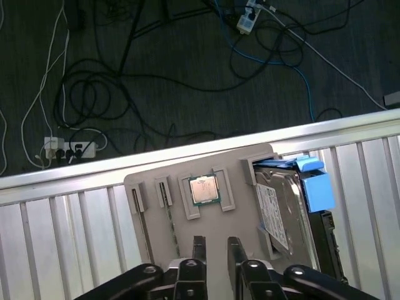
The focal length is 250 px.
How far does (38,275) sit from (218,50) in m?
1.088

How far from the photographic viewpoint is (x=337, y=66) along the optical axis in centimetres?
116.9

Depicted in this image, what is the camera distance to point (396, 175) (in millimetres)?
350

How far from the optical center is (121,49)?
1.140 meters

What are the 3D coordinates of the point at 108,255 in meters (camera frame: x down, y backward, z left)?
(0.139, -0.332, 0.124)

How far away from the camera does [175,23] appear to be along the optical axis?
114.5 cm

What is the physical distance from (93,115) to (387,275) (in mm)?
1144

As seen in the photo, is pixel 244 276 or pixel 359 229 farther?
pixel 359 229

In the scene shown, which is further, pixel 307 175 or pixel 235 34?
pixel 235 34

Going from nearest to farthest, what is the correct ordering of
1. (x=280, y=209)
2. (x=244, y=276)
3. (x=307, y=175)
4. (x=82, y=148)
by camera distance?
(x=244, y=276) < (x=307, y=175) < (x=280, y=209) < (x=82, y=148)

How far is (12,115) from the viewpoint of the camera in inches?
44.58

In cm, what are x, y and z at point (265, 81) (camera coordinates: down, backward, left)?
(-33.5, -115.7, -30.7)

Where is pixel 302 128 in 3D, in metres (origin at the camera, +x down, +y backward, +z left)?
(-0.035, -0.348, -0.144)

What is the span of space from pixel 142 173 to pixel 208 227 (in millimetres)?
113

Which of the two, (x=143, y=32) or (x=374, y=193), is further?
(x=143, y=32)

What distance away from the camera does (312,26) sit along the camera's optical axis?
1165mm

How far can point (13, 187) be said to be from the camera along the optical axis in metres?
0.334

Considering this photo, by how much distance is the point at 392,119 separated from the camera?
0.352m

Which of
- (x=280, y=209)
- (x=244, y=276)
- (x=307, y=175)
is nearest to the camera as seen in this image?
(x=244, y=276)

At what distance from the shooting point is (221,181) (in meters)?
0.325

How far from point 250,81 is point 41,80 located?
3.188 ft

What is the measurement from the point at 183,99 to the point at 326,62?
2.312 ft

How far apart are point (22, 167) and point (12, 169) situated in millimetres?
45
